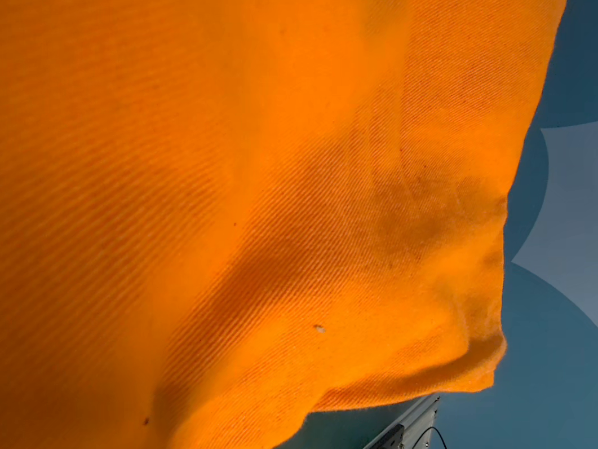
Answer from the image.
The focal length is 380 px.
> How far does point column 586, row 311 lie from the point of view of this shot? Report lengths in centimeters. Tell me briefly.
Maybe 65.2 cm.
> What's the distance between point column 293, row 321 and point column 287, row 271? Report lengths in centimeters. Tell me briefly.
~1.4 cm
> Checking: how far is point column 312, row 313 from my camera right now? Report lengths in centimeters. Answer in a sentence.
It's roughly 10.6 cm from the lens.
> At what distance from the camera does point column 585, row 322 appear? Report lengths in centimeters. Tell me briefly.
65.3 cm or so.
